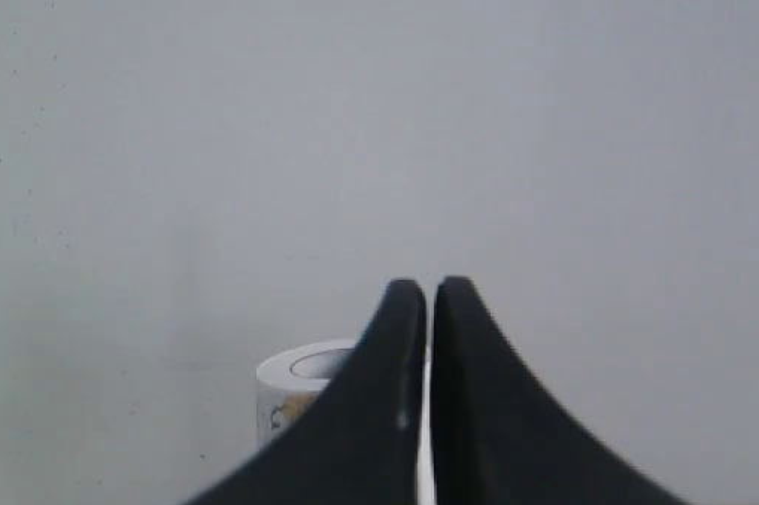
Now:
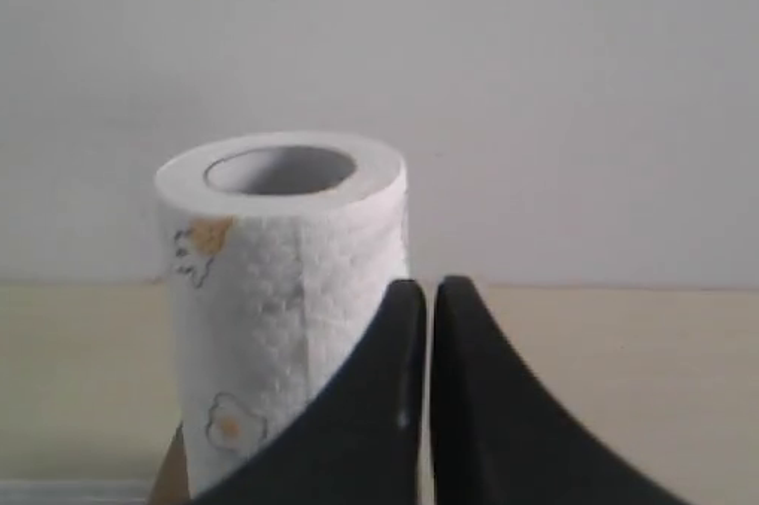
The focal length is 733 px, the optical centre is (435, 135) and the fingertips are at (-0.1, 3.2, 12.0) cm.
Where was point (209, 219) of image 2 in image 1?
[298, 395]
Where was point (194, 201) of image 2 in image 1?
[286, 384]
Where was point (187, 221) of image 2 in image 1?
[281, 398]
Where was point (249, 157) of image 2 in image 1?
[322, 356]
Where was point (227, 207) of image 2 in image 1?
[311, 386]
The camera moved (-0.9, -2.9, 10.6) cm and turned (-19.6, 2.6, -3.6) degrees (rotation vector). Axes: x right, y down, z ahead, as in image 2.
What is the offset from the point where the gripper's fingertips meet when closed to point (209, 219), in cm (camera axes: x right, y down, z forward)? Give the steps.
Match in image 1: (298, 395)
Lens distortion: small
Corrected for the turn = (298, 395) rotated by (19.6, -2.6, 3.6) degrees = (264, 126)
Disparity in y = 126 - 219 = -93 px
Pixels from centre = 126 - 135 = -9 px
Depth = (focal length × move down - pixels from centre × move ahead) / disparity = (733 × (-2.9) - (-9) × 10.6) / (-93) = (-2125.7 - (-95.4)) / (-93) = -2030.3 / (-93) = 21.8 cm
Right of the camera = (x - centre x) × depth / focal length = (209 - 435) × 21.8 / 733 = -6.7 cm
Down from the camera = (y - centre y) × depth / focal length = (219 - 135) × 21.8 / 733 = 2.5 cm
Offset = (right, down, depth) - fingertips = (-6.7, 2.5, 21.8) - (-0.1, 3.2, 12.0) = (-6.6, -0.7, 9.8) cm
If I closed now, would that point be between the fingertips? no
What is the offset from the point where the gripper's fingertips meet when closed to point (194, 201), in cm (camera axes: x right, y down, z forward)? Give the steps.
Match in image 1: (286, 384)
Lens distortion: small
Corrected for the turn = (286, 384) rotated by (19.6, -2.6, 3.6) degrees = (252, 115)
Disparity in y = 115 - 201 = -86 px
Pixels from centre = 115 - 135 = -20 px
Depth = (focal length × move down - pixels from centre × move ahead) / disparity = (733 × (-2.9) - (-20) × 10.6) / (-86) = (-2125.7 - (-212)) / (-86) = -1913.7 / (-86) = 22.3 cm
Right of the camera = (x - centre x) × depth / focal length = (194 - 435) × 22.3 / 733 = -7.3 cm
Down from the camera = (y - centre y) × depth / focal length = (201 - 135) × 22.3 / 733 = 2.0 cm
Offset = (right, down, depth) - fingertips = (-7.3, 2.0, 22.3) - (-0.1, 3.2, 12.0) = (-7.2, -1.2, 10.3) cm
If I closed now, would that point be between the fingertips? no
